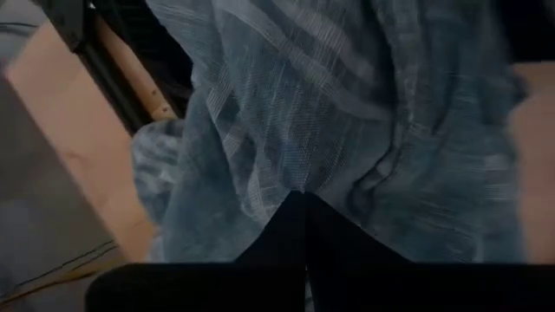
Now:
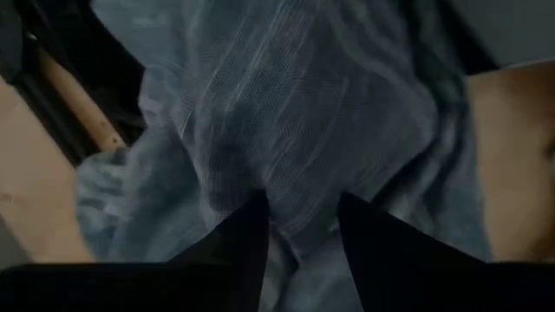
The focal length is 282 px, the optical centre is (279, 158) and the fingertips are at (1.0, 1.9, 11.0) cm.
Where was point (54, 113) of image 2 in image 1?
[112, 81]
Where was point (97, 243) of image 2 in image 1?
[151, 205]
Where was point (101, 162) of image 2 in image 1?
[155, 132]
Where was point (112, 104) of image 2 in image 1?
[166, 76]
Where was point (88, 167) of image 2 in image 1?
[144, 136]
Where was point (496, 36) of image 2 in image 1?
out of view
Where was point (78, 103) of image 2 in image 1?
[133, 73]
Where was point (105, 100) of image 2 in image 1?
[159, 73]
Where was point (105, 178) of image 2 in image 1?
[160, 147]
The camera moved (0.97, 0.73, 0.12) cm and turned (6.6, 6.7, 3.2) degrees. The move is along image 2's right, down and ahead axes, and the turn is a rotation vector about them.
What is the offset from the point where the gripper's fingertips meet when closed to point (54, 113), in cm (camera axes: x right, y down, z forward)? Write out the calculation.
Same point in image 1: (112, 81)
Lens distortion: small, but the parallax is too slight for a reliable depth
Estimated depth ≈ 24.4 cm
Right of the camera ≈ -19.8 cm
Down from the camera ≈ -4.0 cm
Offset = (right, down, depth) - fingertips = (-19.8, -4.0, 24.4) - (1.0, 1.9, 11.0) = (-20.8, -5.9, 13.4) cm
Between the fingers? no
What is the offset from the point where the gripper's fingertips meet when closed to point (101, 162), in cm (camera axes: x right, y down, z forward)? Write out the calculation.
Same point in image 1: (155, 132)
Lens distortion: small, but the parallax is too slight for a reliable depth
Estimated depth ≈ 20.0 cm
Right of the camera ≈ -12.8 cm
Down from the camera ≈ 0.3 cm
Offset = (right, down, depth) - fingertips = (-12.8, 0.3, 20.0) - (1.0, 1.9, 11.0) = (-13.8, -1.6, 9.0) cm
Between the fingers? no
